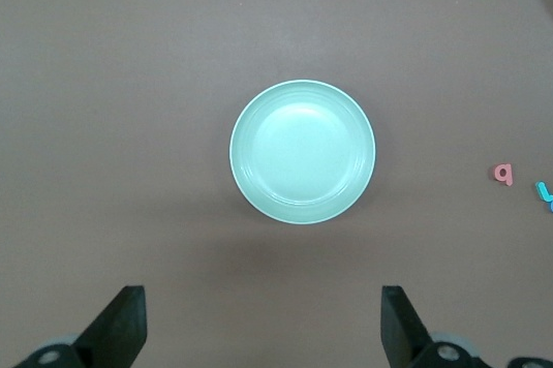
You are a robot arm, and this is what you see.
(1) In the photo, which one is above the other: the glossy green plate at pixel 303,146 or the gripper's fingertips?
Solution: the glossy green plate at pixel 303,146
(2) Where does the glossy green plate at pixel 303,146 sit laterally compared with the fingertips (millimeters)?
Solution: 29 right
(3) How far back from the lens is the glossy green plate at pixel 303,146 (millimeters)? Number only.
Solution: 562
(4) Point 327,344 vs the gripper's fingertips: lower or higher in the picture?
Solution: lower
